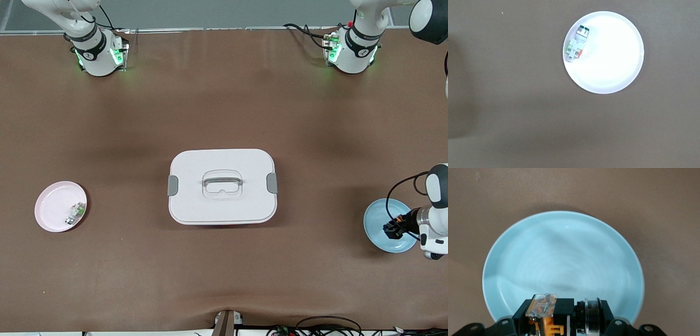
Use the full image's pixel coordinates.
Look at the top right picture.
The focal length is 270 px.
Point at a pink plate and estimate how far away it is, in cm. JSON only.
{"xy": [617, 63], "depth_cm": 62.7}
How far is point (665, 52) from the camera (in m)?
0.621
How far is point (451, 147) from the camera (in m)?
0.689
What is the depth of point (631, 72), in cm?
62.8
